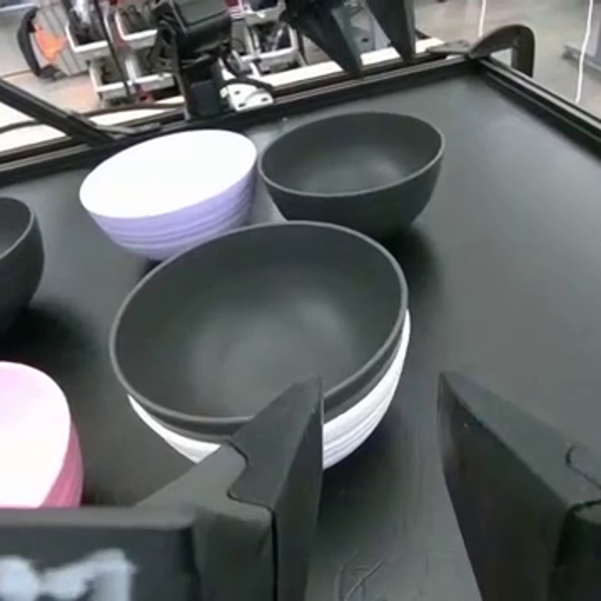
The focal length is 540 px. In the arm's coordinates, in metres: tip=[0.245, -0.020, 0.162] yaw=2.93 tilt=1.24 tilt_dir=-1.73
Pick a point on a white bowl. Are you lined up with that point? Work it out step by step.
White bowl: at (374, 406)
Spot straight below the gripper: below the image
Gap right in the image ≈ -0.006 m
Gap up in the image ≈ 0.088 m
Image right, in the arm's axes = (cos(yaw), sin(yaw)) = (cos(2.93), sin(2.93)) = (-0.978, 0.210)
Image up, in the arm's axes = (-sin(yaw), cos(yaw)) = (-0.210, -0.978)
Move = gap right * image right + gap up * image up = -0.006 * (-0.978, 0.210) + 0.088 * (-0.210, -0.978) = (-0.013, -0.087) m
Goal = tip + move = (0.245, -0.020) + (-0.013, -0.087) = (0.232, -0.107) m
Distance to move = sqrt((-0.013)^2 + (-0.087)^2) = 0.088 m
Lined up (within 0.02 m)? 0.088 >= 0.02, so no
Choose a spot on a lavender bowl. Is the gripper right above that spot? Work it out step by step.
Lavender bowl: at (171, 189)
Spot straight below the gripper: below the image
Gap right in the image ≈ -0.178 m
Gap up in the image ≈ 0.384 m
Image right, in the arm's axes = (cos(yaw), sin(yaw)) = (cos(2.93), sin(2.93)) = (-0.978, 0.210)
Image up, in the arm's axes = (-sin(yaw), cos(yaw)) = (-0.210, -0.978)
Move = gap right * image right + gap up * image up = -0.178 * (-0.978, 0.210) + 0.384 * (-0.210, -0.978) = (0.093, -0.413) m
Goal = tip + move = (0.245, -0.020) + (0.093, -0.413) = (0.338, -0.433) m
Distance to move = sqrt(0.093^2 + (-0.413)^2) = 0.423 m
Lined up (within 0.02 m)? 0.423 >= 0.02, so no
